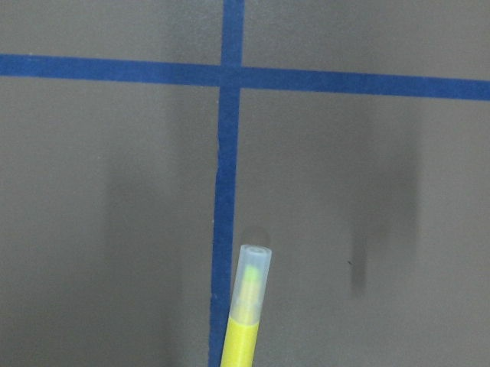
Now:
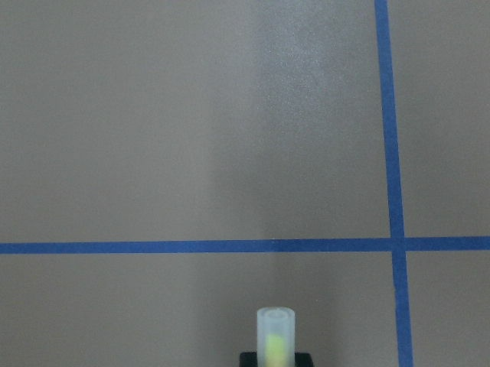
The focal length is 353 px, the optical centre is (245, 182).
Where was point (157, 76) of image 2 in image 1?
out of view
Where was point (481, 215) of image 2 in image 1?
[353, 43]
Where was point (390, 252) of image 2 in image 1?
[218, 88]
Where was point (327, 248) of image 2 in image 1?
[121, 77]
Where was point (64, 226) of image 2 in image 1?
out of view
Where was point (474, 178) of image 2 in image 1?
out of view
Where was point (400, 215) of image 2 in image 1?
[238, 32]
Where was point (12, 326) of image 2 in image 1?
out of view
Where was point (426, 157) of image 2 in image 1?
out of view
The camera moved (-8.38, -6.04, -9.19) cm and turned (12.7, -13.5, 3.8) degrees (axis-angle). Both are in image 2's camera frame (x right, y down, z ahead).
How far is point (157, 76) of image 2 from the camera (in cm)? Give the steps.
Same point in image 1: out of view, so can't triangulate
Depth by eye ≈ 32.1 cm
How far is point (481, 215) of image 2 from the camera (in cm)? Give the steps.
Same point in image 1: (353, 43)
Lens distortion: small
Corrected for the turn = (353, 43) rotated by (-12.7, 13.5, -3.8) degrees = (435, 109)
Disparity in y = 109 − 215 = -106 px
Pixels from centre = 109 − 182 = -73 px
Depth = (focal length × move down − pixels from centre × move ahead) / disparity = (353 × (-6.04) − (-73) × (-9.19)) / (-106) = (-2132.12 − 670.87) / (-106) = -2802.99 / (-106) = 26.4 cm
